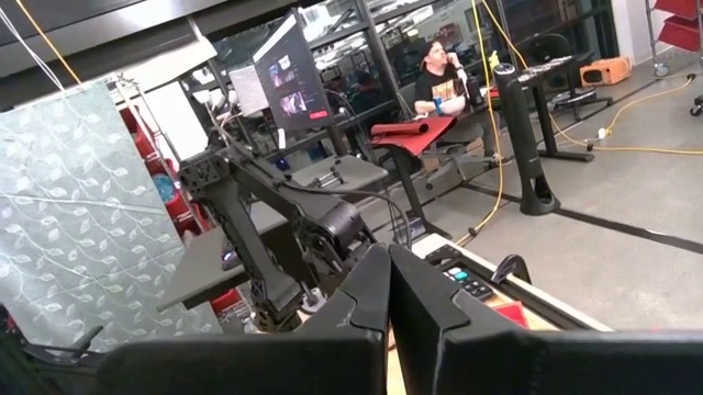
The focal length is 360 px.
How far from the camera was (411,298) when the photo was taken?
0.076 meters

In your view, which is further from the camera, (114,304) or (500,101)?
(500,101)

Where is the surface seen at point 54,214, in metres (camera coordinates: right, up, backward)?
(-1.587, -0.092, -1.832)

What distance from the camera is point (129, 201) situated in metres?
1.943

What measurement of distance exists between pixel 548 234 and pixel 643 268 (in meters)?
0.565

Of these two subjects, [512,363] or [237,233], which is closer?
[512,363]

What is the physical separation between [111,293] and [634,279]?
2703 millimetres

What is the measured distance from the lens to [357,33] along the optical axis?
3.521m

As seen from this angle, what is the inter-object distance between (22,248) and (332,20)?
295.9cm

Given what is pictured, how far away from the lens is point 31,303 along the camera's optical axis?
1.858 metres

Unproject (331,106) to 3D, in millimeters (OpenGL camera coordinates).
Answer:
(-80, 259, -1025)

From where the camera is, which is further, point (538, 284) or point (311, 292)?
point (538, 284)

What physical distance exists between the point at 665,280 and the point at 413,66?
2.852 meters

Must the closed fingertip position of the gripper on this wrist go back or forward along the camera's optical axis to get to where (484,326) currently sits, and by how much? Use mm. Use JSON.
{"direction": "back", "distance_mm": 50}

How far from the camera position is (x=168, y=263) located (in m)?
2.064

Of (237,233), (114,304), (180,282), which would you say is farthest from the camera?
(114,304)

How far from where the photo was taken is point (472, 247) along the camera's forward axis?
2406 millimetres

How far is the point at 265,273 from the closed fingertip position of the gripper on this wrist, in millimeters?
540

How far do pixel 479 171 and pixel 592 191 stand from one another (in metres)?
1.143

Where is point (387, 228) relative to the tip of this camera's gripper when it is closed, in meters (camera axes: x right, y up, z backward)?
(0.239, -0.264, -3.056)

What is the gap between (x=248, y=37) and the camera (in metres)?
3.322

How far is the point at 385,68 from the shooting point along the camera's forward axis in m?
3.539

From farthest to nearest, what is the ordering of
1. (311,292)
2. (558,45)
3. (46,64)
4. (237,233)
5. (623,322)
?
(558,45)
(46,64)
(623,322)
(311,292)
(237,233)

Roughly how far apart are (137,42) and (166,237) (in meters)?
1.954

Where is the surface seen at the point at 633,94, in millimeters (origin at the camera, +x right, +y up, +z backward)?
(2950, 1100, -3795)

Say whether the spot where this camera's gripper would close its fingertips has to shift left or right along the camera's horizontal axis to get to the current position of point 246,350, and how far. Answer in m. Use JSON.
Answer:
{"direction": "left", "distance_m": 0.021}

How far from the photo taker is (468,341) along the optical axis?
0.054m
